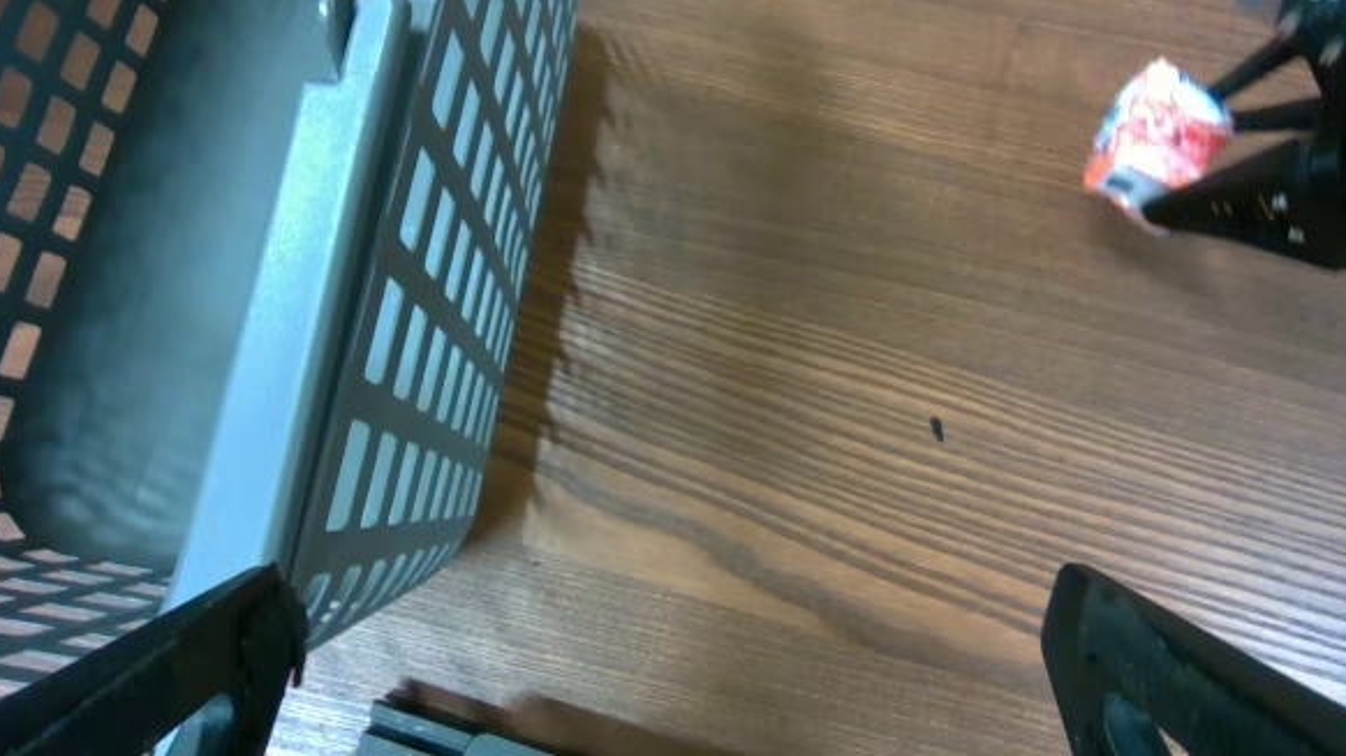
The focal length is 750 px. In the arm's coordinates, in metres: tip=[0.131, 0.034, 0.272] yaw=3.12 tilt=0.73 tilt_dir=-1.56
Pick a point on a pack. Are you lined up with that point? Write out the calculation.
Pack: pixel (1157, 135)
Spot straight below the gripper: (685, 565)
Gap right in the picture ≈ 0.226 m
Gap up in the picture ≈ 0.198 m
Picture right, in the arm's axes = (cos(yaw), sin(yaw)) = (cos(3.12), sin(3.12)) = (-1.000, 0.022)
Picture up, in the arm's axes = (-sin(yaw), cos(yaw)) = (-0.022, -1.000)
Move = gap right × picture right + gap up × picture up = 0.226 × (-1.000, 0.022) + 0.198 × (-0.022, -1.000) = (-0.230, -0.193) m
New position = tip + move = (0.131, 0.034) + (-0.230, -0.193) = (-0.099, -0.159) m
Distance to move = √((-0.230)² + (-0.193)²) = 0.300 m
Lined up (within 0.02 m)? 0.300 ≥ 0.02, so no
